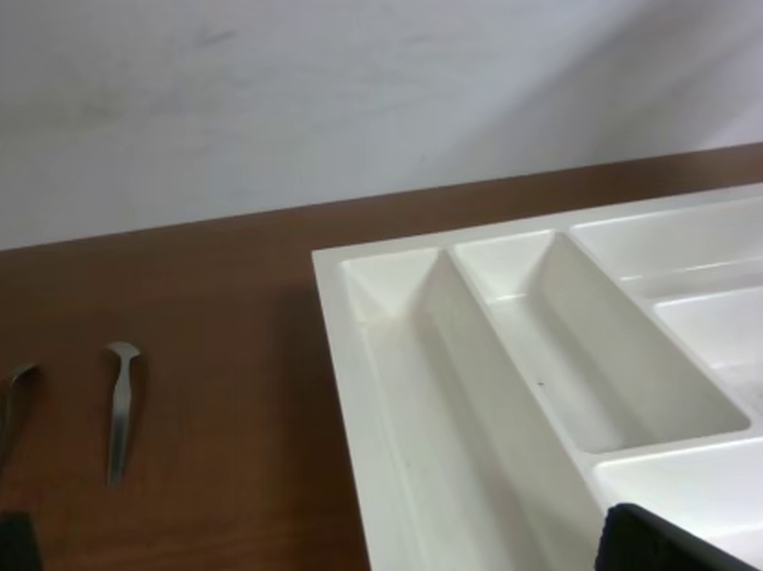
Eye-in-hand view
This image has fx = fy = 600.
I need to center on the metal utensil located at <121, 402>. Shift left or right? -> From what I can see, left.
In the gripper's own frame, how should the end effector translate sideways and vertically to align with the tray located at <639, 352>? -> Shift 7.1 inches right and 3.4 inches down.
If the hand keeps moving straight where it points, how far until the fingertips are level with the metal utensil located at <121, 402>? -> Estimated 9.8 inches.
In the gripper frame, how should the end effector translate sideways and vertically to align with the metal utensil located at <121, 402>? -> You'd move 5.1 inches left and 5.4 inches down.
